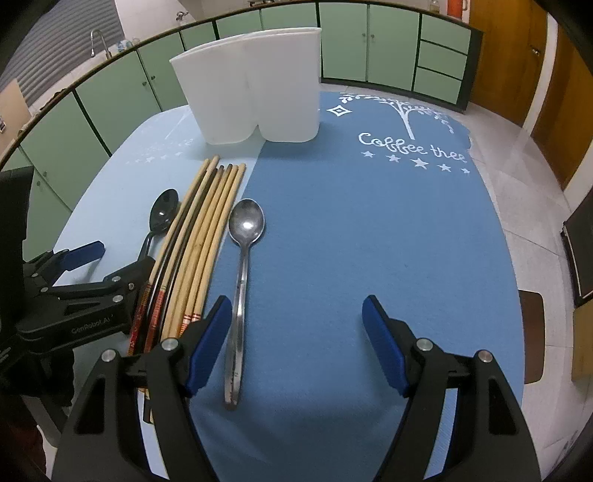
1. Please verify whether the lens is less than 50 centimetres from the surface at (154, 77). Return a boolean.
False
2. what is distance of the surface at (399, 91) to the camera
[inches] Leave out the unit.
53.3
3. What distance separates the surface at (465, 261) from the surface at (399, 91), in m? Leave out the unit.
1.818
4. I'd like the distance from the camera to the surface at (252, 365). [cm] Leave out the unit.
12.2
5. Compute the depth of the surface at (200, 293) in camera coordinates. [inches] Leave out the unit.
5.7
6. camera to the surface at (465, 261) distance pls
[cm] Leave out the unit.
14.1
